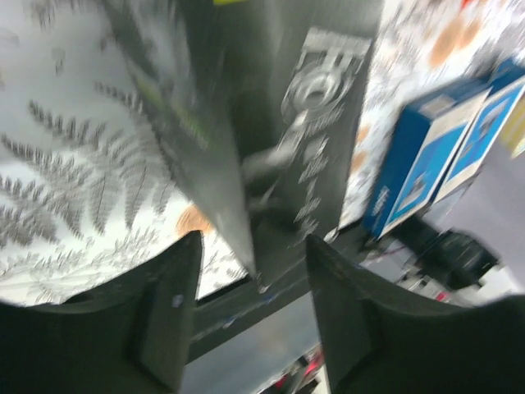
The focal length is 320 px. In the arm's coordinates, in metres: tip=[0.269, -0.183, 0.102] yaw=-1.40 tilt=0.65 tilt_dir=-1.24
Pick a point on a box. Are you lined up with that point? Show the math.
Box: at (435, 122)
Spot straight below the gripper: (253, 238)
Gap right in the picture ~ 0.255 m
Gap up in the picture ~ -0.050 m (as if seen from straight overhead; perspective puts the point's pixel above the landing spot)
Picture right, in the arm's axes = (cos(yaw), sin(yaw)) = (cos(-1.40), sin(-1.40)) = (0.170, -0.985)
Picture up, in the arm's axes = (-sin(yaw), cos(yaw)) = (0.985, 0.170)
Move = gap right * picture right + gap up * picture up = 0.255 * (0.170, -0.985) + (-0.050) * (0.985, 0.170) = (-0.006, -0.260) m
Goal = tip + move = (0.269, -0.183) + (-0.006, -0.260) = (0.263, -0.443) m
Length of the move = sqrt((-0.006)**2 + (-0.260)**2) = 0.260 m
Lined up (within 0.02 m)? 0.260 >= 0.02, so no
